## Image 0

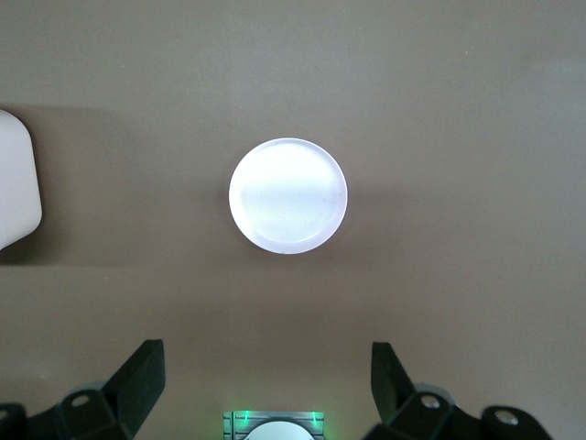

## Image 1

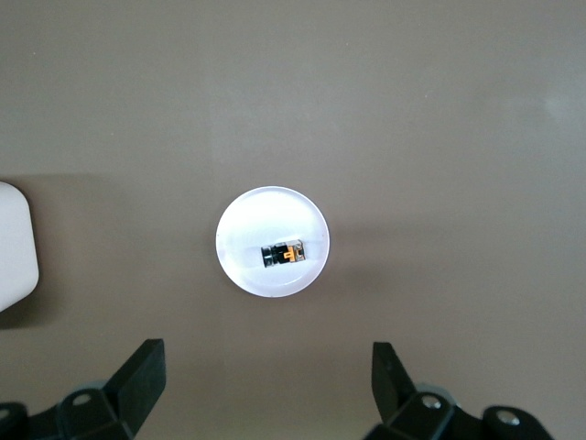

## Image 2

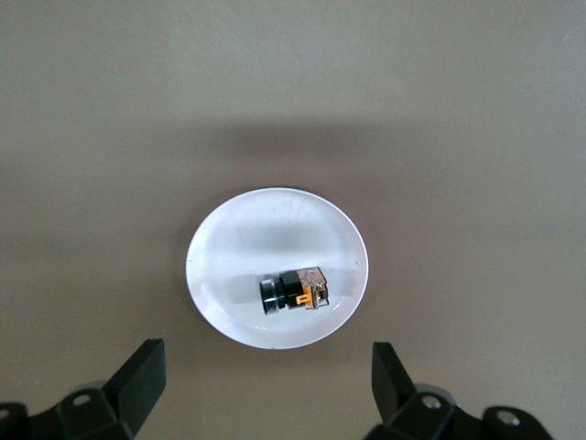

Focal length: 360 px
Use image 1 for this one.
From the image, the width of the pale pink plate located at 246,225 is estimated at 19 cm.
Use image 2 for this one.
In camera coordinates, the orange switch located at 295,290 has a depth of 35 cm.
